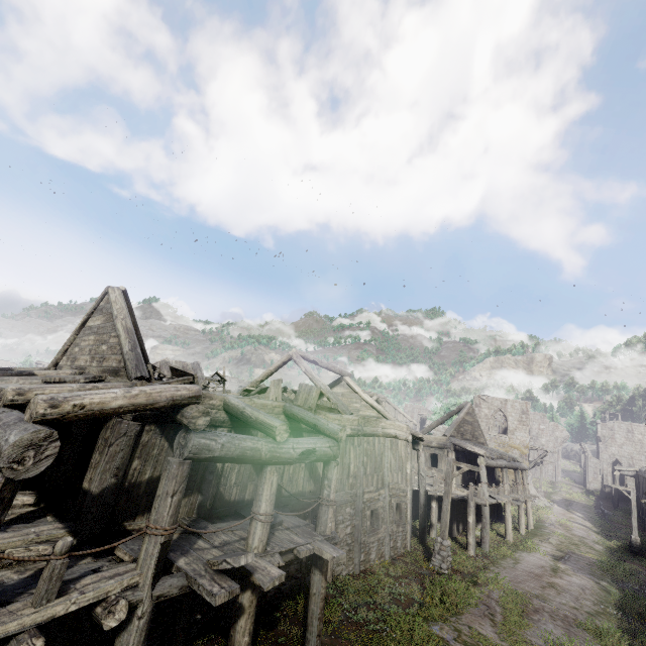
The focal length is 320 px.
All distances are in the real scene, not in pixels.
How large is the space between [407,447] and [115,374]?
14.1 metres

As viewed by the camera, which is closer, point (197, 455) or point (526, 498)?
point (197, 455)

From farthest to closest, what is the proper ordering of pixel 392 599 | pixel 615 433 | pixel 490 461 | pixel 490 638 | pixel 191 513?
pixel 615 433, pixel 490 461, pixel 392 599, pixel 490 638, pixel 191 513

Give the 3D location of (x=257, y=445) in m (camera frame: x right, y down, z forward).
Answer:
(-1.40, 2.65, 6.97)

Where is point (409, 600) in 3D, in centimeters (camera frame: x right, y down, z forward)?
(306, 981, 1144)

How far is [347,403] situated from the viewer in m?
20.3

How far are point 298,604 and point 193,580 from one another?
6364 millimetres

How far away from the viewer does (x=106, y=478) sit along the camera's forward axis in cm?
660

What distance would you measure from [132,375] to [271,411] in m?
4.10

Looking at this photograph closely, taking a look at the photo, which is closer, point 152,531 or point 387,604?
point 152,531

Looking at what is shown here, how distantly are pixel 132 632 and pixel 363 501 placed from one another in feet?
34.0

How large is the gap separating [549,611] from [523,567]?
4.57 meters

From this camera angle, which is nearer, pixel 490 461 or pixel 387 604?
pixel 387 604

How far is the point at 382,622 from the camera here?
32.2ft

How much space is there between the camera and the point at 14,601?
173 inches

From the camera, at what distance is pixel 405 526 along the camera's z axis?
16.0 meters

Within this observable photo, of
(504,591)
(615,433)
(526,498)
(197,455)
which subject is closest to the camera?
(197,455)

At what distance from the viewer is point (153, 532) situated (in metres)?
5.19

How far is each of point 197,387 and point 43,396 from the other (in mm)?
2338

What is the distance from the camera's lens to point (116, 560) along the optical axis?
582 centimetres

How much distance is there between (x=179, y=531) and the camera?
7129 mm

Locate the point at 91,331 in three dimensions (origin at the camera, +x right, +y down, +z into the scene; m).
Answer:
(-8.02, 0.30, 11.18)

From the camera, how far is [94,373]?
959 cm
